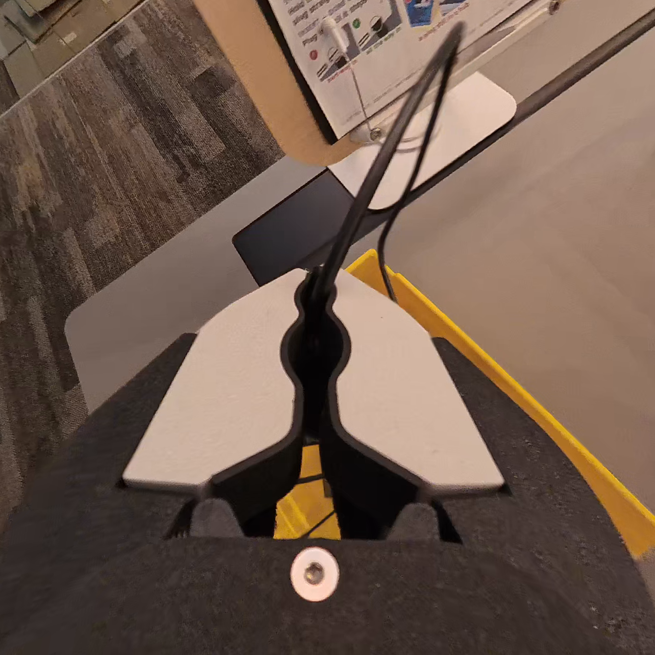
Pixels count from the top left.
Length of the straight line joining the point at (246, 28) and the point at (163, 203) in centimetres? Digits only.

146.3

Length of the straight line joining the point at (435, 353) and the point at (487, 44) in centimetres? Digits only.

37.2

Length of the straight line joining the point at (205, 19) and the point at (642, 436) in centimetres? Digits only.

47.8

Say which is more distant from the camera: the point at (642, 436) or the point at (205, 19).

point at (642, 436)

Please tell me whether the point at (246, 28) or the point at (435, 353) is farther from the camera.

point at (246, 28)

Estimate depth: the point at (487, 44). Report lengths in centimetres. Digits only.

33.4

